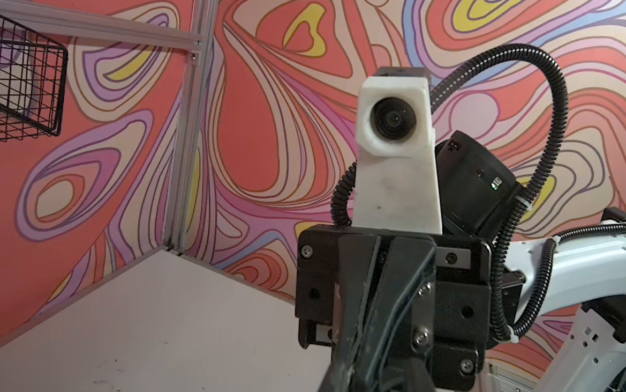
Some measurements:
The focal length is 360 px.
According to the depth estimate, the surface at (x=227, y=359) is 67.8 centimeters from the camera.
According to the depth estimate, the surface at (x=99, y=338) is 67.3 centimeters from the camera.
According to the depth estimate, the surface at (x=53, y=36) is 56.3 centimeters from the camera.
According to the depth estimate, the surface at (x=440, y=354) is 17.9 centimeters from the camera.
